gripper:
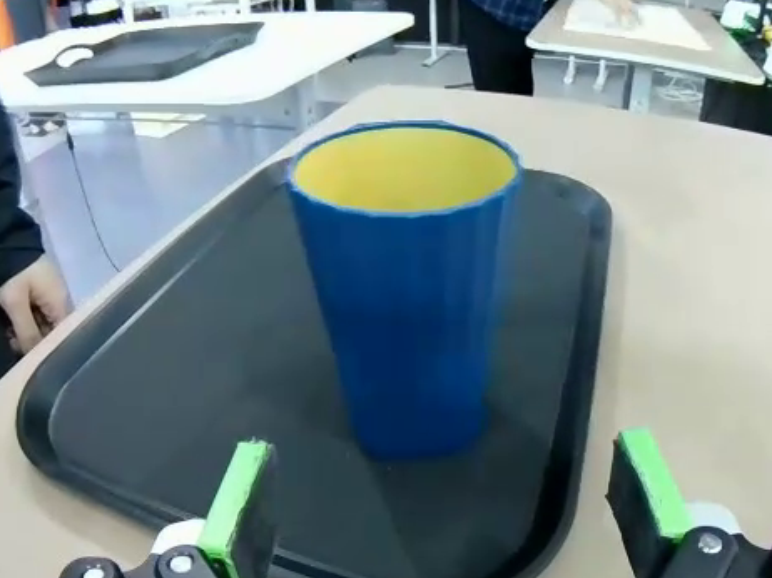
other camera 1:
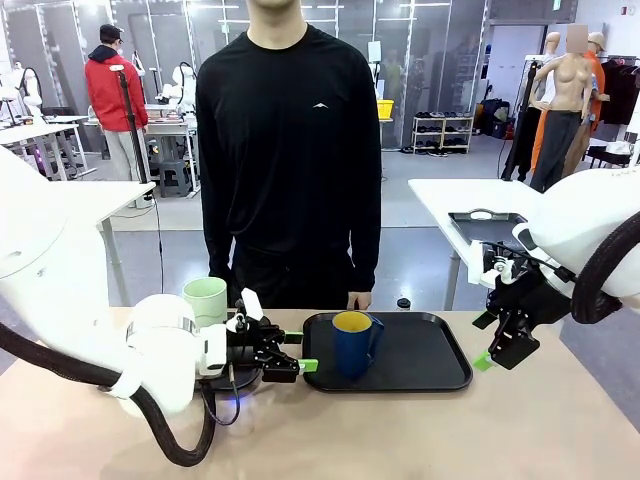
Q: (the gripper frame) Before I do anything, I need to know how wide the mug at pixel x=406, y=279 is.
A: 6.3cm.
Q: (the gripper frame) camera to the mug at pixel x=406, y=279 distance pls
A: 18.2cm.
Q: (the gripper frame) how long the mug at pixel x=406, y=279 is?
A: 13.1cm.
